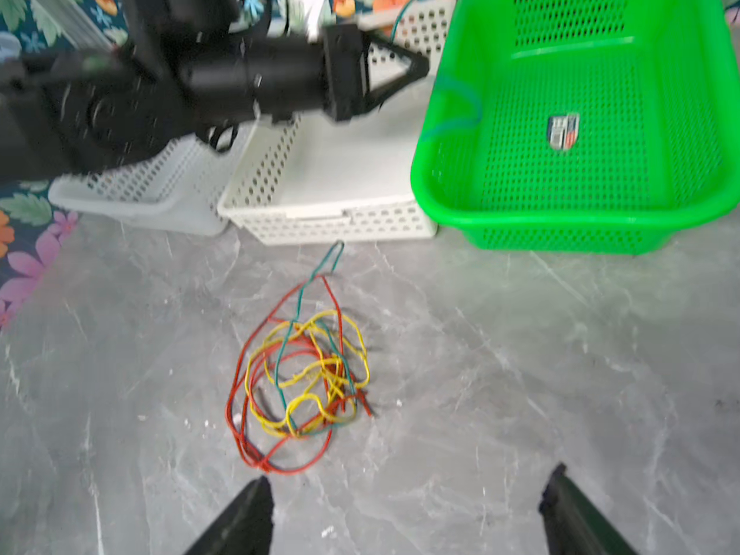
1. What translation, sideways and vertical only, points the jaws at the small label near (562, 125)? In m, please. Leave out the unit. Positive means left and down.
(-0.181, -0.029)
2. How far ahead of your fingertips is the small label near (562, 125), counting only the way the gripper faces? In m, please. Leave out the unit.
0.408
